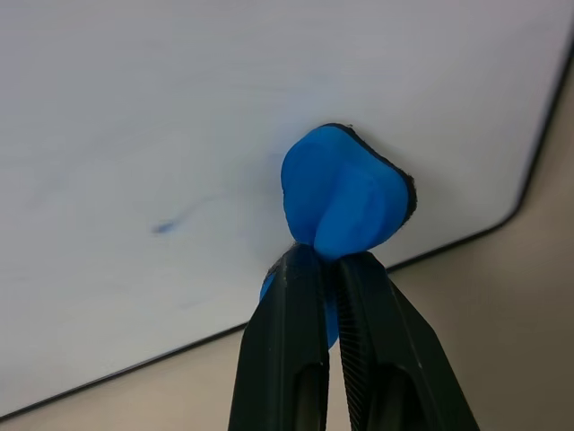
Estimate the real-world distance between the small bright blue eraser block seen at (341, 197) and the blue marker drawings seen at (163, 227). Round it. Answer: 5 centimetres
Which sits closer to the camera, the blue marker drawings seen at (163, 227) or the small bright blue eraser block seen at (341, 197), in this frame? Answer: The small bright blue eraser block
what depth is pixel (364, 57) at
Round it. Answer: 8 centimetres
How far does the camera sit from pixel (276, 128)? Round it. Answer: 9 centimetres
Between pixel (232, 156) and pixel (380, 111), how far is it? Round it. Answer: 4 centimetres
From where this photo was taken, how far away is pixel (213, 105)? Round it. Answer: 8 centimetres
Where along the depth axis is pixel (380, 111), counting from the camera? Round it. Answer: 9 centimetres
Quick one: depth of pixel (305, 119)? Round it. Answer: 9 centimetres
